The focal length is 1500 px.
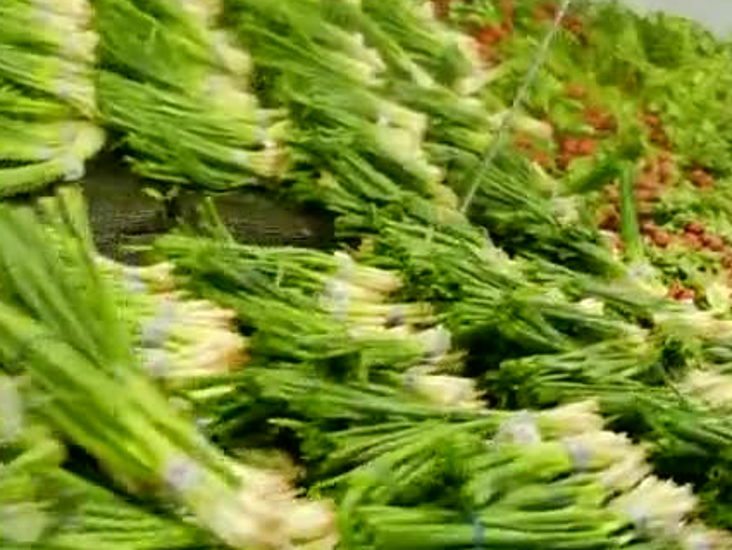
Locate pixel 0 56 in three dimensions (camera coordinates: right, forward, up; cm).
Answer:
(-58, 240, 35)

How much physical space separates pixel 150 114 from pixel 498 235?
25.8 inches

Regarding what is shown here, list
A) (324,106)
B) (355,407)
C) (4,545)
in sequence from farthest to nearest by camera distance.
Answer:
(324,106) → (355,407) → (4,545)

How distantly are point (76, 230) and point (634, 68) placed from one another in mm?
1672

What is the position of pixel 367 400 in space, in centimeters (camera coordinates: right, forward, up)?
(0, 191, -16)

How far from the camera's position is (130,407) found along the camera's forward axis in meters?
1.70

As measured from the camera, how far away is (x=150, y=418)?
5.60 ft

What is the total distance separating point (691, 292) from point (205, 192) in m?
0.91

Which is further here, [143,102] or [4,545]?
[143,102]

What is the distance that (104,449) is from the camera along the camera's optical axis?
1.68 metres

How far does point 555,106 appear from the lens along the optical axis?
310 cm

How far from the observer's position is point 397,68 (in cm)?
295

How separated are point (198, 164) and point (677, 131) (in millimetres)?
1148

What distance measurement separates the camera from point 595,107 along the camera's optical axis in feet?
10.4

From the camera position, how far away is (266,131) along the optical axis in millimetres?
2622

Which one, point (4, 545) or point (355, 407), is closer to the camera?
point (4, 545)

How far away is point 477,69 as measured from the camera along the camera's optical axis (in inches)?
123

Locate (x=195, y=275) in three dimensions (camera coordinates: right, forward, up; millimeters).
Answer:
(-243, 2148, 0)

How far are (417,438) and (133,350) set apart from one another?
368mm

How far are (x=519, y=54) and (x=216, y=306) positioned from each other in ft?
4.24

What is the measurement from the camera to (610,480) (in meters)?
2.00

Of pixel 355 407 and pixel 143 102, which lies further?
pixel 143 102

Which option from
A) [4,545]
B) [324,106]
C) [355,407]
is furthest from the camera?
[324,106]
